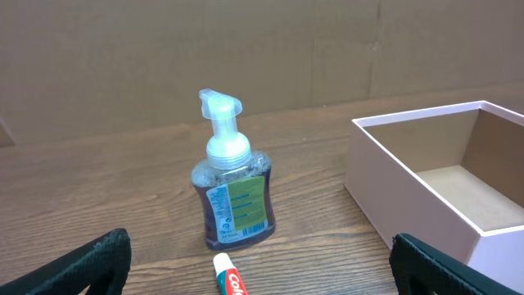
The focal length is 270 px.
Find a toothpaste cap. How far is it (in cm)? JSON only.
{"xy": [223, 262], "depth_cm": 26.4}
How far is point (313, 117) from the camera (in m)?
0.587
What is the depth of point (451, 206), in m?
0.189
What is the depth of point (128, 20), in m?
0.493
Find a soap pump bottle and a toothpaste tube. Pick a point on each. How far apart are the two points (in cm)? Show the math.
Soap pump bottle: pixel (230, 175), depth ~ 25.3 cm
Toothpaste tube: pixel (226, 283), depth ~ 24.2 cm
Difference across the image ~ 9.7 cm
Depth difference = 25.3 - 24.2 = 1.1 cm
Straight-line distance = sqrt(difference across the image**2 + depth difference**2) = sqrt(9.7**2 + 1.1**2) = 9.8 cm
